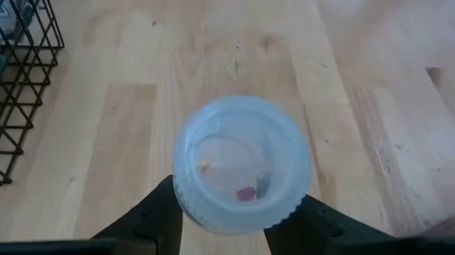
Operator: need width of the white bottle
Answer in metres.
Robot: approx. 0.037 m
